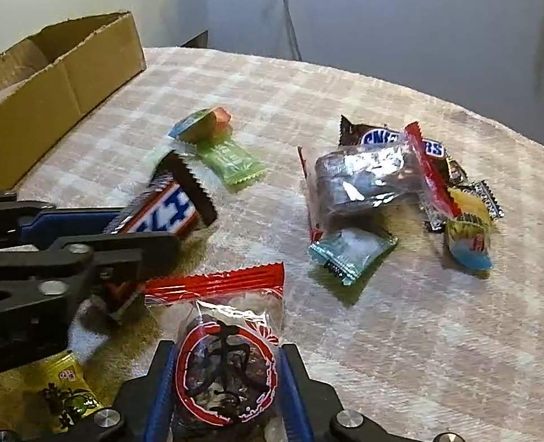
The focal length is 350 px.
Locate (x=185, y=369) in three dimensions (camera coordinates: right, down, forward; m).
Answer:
(-0.026, 0.045, 0.096)

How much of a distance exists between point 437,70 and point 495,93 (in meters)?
0.122

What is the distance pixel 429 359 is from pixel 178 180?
135mm

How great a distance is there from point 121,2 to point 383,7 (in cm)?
46.3

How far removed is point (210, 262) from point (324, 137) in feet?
0.382

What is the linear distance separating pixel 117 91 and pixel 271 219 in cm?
21.1

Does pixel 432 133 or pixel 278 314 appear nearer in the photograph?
pixel 278 314

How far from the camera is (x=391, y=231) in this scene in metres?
0.175

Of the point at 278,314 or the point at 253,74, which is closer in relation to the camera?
the point at 278,314

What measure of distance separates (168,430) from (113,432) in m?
0.022

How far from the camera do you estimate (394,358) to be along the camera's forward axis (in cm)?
13.2

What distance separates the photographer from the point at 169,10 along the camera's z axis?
59.3 centimetres

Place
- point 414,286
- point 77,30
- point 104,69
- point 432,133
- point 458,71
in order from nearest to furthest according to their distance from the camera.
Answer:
point 414,286 < point 432,133 < point 104,69 < point 77,30 < point 458,71

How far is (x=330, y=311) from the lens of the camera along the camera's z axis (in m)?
0.147

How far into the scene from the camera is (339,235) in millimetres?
160

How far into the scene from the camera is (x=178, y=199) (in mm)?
151

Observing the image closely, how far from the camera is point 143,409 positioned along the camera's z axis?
0.239ft

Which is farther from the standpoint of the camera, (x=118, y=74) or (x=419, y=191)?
(x=118, y=74)

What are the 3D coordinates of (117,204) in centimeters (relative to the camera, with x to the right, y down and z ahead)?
(-9.0, -1.1, 19.1)

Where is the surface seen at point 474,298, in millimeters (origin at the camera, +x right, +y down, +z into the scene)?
(102, 34, 149)

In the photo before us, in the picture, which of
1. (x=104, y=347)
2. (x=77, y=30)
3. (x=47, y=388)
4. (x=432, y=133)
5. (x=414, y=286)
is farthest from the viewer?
(x=77, y=30)

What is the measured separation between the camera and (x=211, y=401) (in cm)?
9.2

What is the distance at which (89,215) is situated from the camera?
13.5cm
